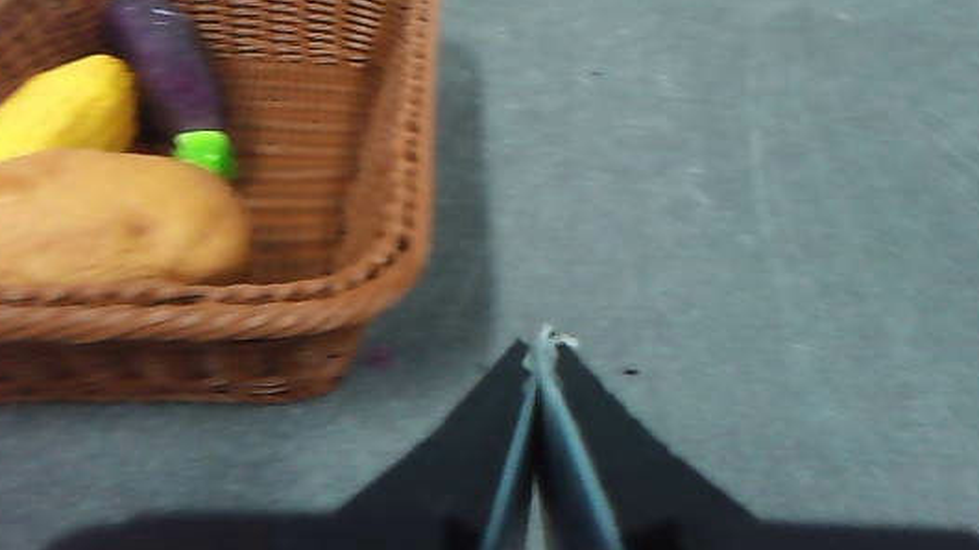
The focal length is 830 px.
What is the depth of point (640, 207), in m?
0.381
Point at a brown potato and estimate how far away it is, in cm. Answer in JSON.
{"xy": [50, 216], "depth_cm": 23.3}
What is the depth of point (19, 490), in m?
0.239
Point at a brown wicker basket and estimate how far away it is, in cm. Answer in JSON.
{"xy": [318, 37], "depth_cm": 44.5}
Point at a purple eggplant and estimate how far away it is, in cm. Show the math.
Position in the image: (150, 32)
Endpoints: (145, 102), (210, 66)
Size in pixels = √((210 - 145)² + (102 - 66)²) = 74 px
Physical size ≈ 3.0 cm
Depth = focal length × physical size / size in pixels = 830 × 3.0 / 74 = 33.6 cm
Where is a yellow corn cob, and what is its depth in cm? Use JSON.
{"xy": [76, 106], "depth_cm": 31.6}
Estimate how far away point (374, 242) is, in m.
0.254
